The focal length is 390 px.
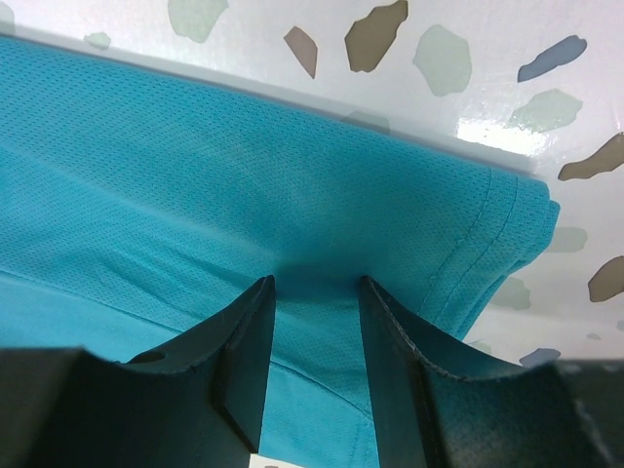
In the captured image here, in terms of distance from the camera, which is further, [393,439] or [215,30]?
[215,30]

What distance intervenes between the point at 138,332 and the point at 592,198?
19.6 centimetres

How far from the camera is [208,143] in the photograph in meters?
0.124

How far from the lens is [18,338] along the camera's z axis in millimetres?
215

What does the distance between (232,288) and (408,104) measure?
9.9cm

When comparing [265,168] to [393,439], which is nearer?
[393,439]

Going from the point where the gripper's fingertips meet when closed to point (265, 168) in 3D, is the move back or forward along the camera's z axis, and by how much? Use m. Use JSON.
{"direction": "back", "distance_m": 0.023}

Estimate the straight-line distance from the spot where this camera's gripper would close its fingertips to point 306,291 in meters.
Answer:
0.007

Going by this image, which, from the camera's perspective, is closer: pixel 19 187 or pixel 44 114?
pixel 44 114

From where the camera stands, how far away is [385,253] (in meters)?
0.137

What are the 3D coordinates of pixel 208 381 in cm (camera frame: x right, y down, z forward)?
(-1.9, 2.4, 6.6)

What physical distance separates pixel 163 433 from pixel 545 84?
0.118m

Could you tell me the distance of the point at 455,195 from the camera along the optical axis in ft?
0.392

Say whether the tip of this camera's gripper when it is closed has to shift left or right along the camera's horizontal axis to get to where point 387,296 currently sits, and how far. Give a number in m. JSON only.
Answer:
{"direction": "right", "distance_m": 0.022}

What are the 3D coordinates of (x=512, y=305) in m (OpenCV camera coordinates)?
(0.073, 0.025, 0.145)

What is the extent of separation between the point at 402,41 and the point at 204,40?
2.22 inches

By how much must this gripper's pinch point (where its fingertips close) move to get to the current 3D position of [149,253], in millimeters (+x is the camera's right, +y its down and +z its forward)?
(-69, -12, 8)

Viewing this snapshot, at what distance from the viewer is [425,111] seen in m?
0.111

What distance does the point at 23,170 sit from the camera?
0.145m

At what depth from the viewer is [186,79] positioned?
11.8cm

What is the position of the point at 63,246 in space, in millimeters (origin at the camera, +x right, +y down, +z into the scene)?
(-109, 3, 162)

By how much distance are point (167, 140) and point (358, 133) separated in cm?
6.3

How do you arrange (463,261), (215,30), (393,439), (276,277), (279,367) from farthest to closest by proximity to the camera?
(279,367) → (276,277) → (463,261) → (215,30) → (393,439)

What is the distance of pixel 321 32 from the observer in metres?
0.104

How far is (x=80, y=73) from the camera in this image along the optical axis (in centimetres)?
11.9

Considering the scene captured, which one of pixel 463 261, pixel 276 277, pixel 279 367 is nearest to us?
pixel 463 261

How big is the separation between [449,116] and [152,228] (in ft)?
0.375
